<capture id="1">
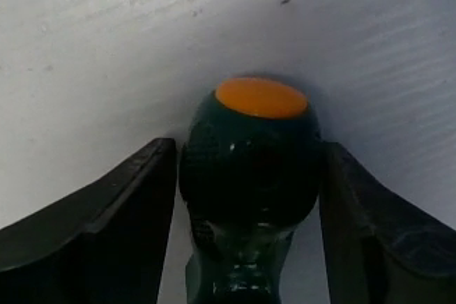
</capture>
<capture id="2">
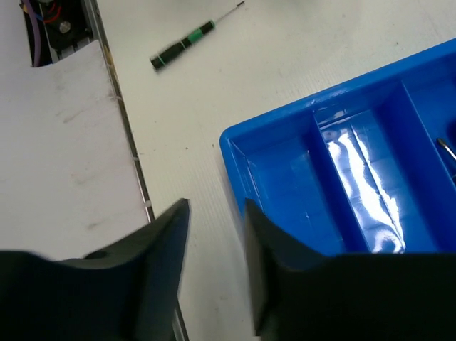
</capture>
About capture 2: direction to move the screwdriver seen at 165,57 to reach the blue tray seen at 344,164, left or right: right
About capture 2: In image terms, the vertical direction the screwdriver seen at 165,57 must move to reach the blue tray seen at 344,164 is down.
